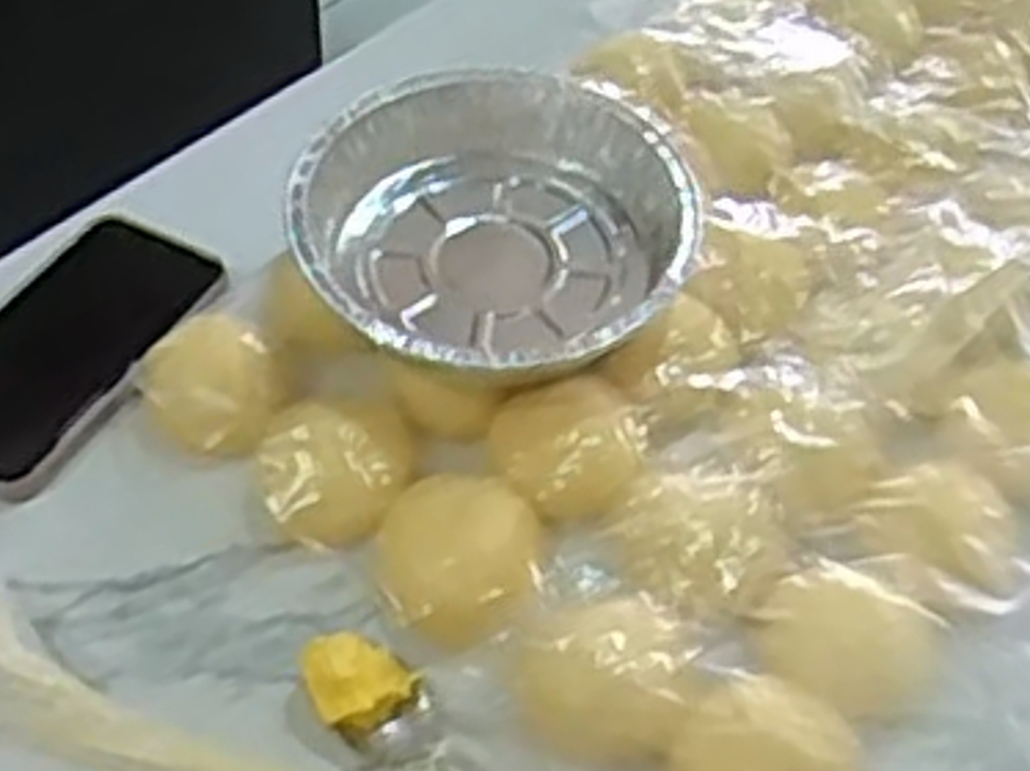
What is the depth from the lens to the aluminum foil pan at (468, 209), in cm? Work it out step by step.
Edges: (282, 220), (704, 220)
Real size across the view ≈ 18.7 cm
Apparent size = 704 − 282 = 422 px
Focal length ≈ 1580 px
Distance from the camera = focal length × real size ÷ apparent size = 1580 × 18.7 ÷ 422 = 70.0 cm
